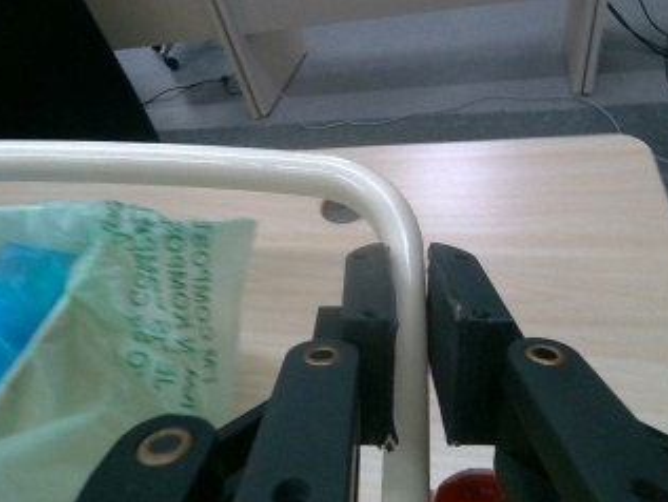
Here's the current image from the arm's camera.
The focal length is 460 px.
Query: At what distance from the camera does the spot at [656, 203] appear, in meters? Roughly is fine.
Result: Roughly 0.32 m.
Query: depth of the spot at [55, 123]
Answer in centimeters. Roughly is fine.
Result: Roughly 154 cm.
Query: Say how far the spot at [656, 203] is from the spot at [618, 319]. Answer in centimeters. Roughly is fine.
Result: Roughly 11 cm.
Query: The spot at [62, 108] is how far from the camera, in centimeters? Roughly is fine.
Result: Roughly 150 cm.
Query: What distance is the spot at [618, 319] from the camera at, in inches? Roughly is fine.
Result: Roughly 11 in.
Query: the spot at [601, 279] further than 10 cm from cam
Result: Yes.
